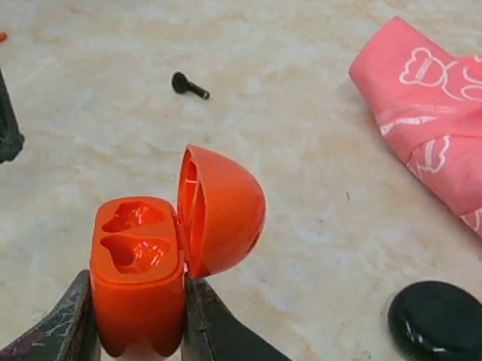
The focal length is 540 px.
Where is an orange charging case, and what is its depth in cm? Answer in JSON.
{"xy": [146, 240], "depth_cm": 12.5}
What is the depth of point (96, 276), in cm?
11.1
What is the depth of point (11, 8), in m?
0.54
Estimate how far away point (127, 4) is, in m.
0.53
